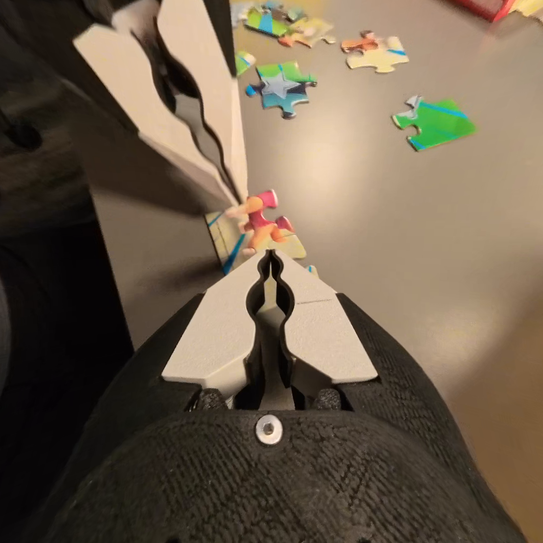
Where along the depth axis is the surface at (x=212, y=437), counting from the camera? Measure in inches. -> 1.9
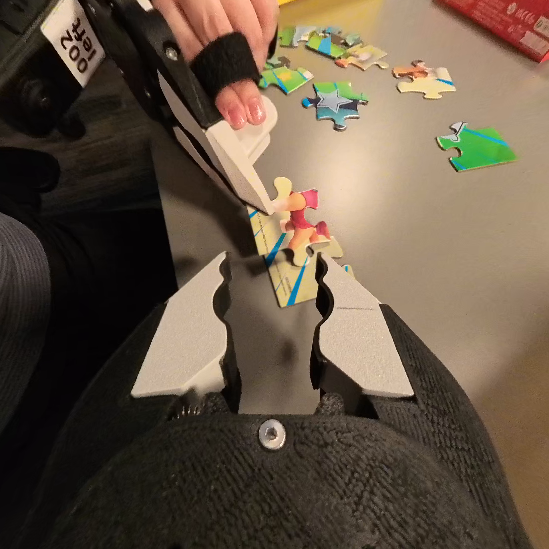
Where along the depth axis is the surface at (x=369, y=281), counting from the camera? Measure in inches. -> 6.8
